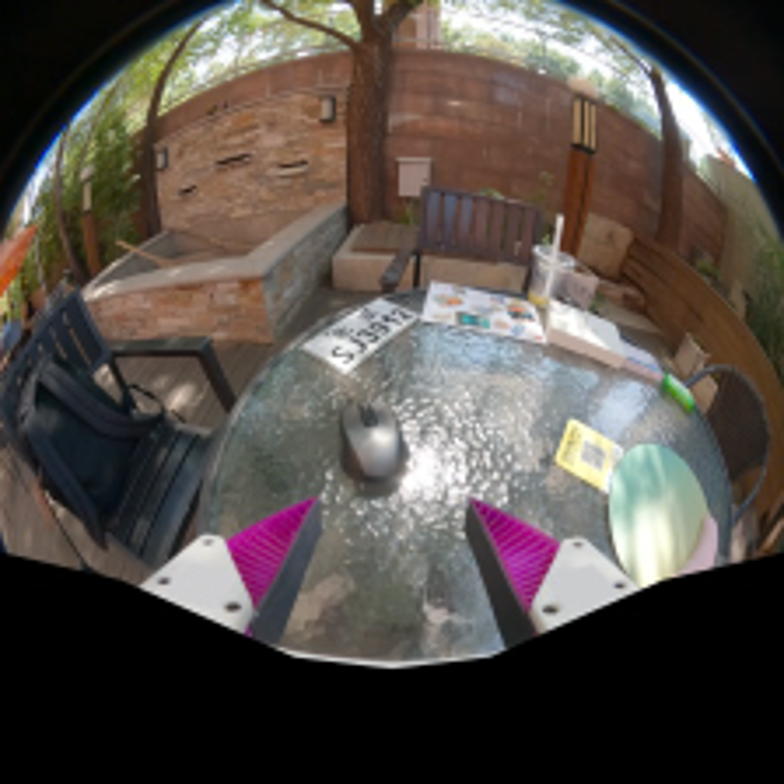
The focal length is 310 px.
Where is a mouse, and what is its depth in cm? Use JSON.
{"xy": [372, 446], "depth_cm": 26.4}
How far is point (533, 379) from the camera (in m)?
0.386
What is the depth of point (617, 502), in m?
0.245
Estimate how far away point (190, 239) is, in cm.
286.5
